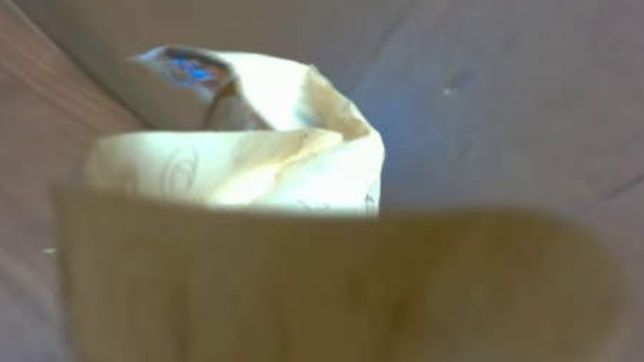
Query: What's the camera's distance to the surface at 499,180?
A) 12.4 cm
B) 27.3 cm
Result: B
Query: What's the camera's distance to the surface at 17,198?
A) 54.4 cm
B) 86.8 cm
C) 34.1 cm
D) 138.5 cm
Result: C
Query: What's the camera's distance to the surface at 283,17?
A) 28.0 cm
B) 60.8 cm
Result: A
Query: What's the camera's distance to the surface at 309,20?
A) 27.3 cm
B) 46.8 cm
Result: A
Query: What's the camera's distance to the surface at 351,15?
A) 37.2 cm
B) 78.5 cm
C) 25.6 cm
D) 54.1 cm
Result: C
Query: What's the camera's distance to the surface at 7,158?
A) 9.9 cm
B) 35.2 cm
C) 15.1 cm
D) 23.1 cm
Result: B
